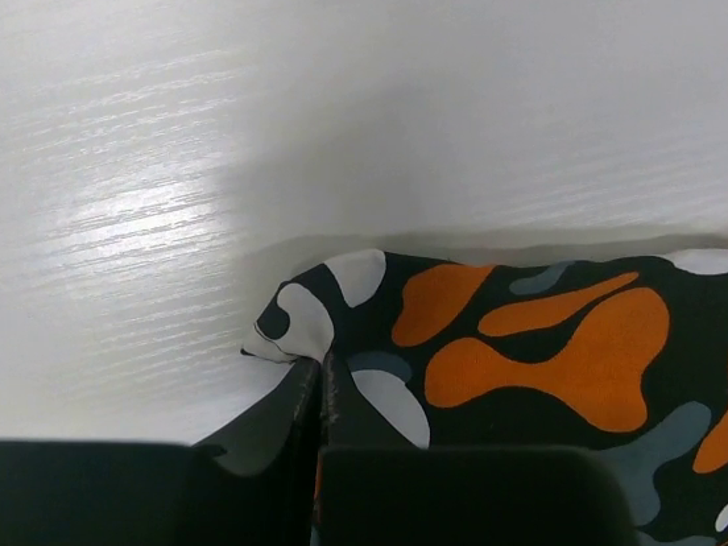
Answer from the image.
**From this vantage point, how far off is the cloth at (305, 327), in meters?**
~0.139 meters

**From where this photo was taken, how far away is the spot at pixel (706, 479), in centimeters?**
~15.9 centimeters

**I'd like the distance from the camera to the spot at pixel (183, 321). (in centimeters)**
~14.2 centimeters

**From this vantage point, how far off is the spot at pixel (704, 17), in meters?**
~0.132 meters

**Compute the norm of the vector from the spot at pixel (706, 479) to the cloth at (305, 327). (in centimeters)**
~13.2 centimeters

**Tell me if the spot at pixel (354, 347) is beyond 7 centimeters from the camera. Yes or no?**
yes

